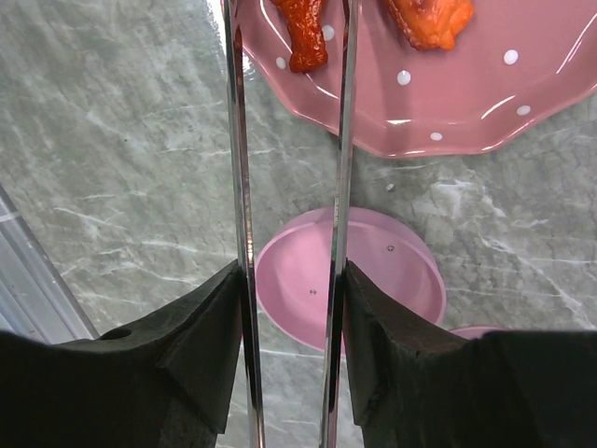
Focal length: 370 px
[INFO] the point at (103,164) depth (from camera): 9.3 in
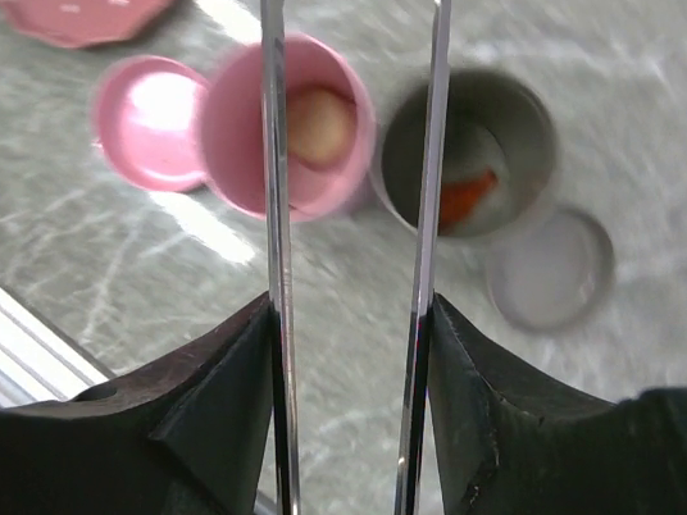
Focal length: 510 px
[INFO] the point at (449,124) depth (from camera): 16.5 in
